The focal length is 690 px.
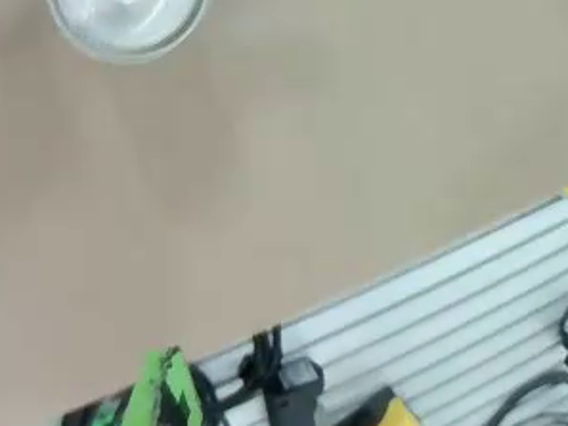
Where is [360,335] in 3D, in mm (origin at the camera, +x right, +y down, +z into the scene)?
(69, 114, 632)

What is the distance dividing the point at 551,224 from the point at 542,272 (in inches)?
2.09

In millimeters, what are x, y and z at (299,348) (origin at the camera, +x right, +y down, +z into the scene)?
(13, 123, 619)

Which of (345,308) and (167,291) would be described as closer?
(167,291)

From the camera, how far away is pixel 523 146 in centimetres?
43.5

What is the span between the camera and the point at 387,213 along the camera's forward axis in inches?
16.70

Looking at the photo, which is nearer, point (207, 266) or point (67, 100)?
point (67, 100)

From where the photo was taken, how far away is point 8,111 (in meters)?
0.336

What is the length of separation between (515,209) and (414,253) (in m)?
0.079

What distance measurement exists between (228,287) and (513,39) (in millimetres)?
231

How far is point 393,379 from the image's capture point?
0.663m

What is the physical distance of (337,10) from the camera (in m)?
0.365

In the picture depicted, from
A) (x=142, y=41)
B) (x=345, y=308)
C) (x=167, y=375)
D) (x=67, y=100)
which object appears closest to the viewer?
(x=167, y=375)

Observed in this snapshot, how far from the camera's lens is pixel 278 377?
60.1 centimetres

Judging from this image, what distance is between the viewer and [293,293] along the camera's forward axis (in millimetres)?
427

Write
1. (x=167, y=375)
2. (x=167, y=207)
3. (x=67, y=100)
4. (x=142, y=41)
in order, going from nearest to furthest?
1. (x=167, y=375)
2. (x=142, y=41)
3. (x=67, y=100)
4. (x=167, y=207)

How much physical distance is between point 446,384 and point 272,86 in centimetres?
43.8

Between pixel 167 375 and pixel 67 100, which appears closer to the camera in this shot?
pixel 167 375

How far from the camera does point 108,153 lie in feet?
1.182

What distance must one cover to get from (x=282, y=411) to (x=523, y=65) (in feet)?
1.155

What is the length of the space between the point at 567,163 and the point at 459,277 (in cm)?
21.4

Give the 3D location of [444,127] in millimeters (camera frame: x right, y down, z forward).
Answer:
(98, -52, 413)

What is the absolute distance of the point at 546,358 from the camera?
2.362ft
